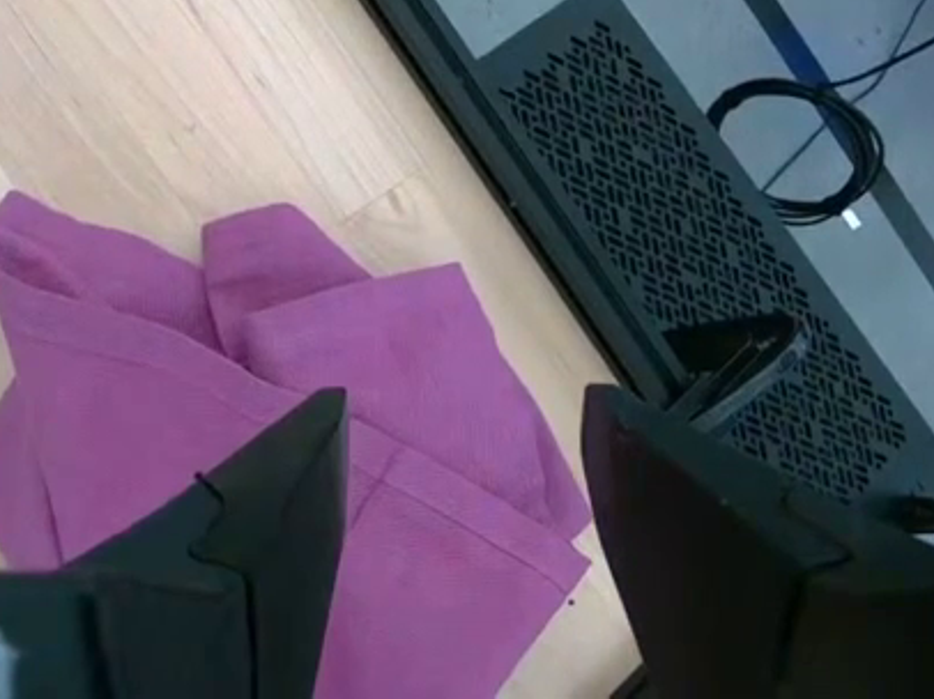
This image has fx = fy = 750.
Input: distance left right from fingers to the cloth located at (231, 401)? Give it in mm. No need to be exact.
Output: 64 mm left
Input: Can you tell how far the cloth located at (231, 401) is from the camera? Give it in mm. No need to be exact.
Output: 247 mm
